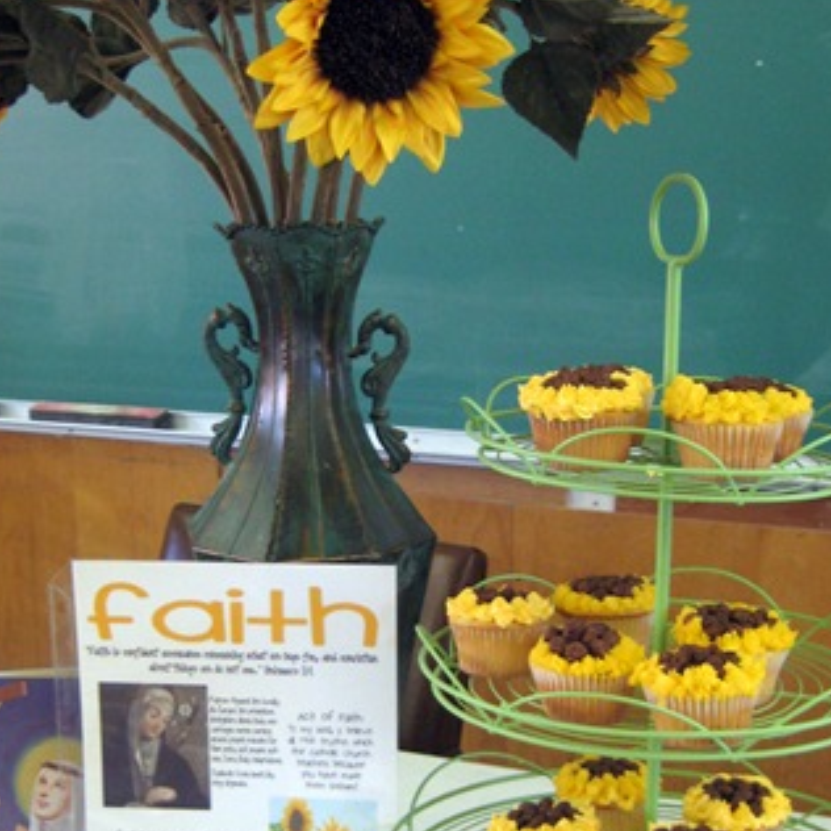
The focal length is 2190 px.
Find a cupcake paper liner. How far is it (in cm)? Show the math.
Pixel: (587, 437)
Opposite edges: (535, 440), (645, 424)
Apparent size = sqrt((645 - 535)**2 + (440 - 424)**2) = 111 px
Physical size ~ 6.2 cm
Distance = focal length * physical size / apparent size = 2190 * 6.2 / 111 = 122.3 cm
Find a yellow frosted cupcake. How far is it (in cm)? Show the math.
Pixel: (727, 422)
Opposite edges: (664, 414), (782, 427)
Apparent size = sqrt((782 - 664)**2 + (427 - 414)**2) = 119 px
Physical size ~ 6.5 cm
Distance = focal length * physical size / apparent size = 2190 * 6.5 / 119 = 119.6 cm
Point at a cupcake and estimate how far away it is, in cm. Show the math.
Pixel: (587, 411)
Opposite edges: (527, 414), (650, 406)
Apparent size = sqrt((650 - 527)**2 + (414 - 406)**2) = 123 px
Physical size ~ 6.9 cm
Distance = focal length * physical size / apparent size = 2190 * 6.9 / 123 = 122.9 cm
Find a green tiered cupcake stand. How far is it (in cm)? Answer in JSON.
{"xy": [816, 703], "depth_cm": 125.6}
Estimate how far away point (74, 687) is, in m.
1.283
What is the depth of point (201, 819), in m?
1.270
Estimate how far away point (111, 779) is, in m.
1.278
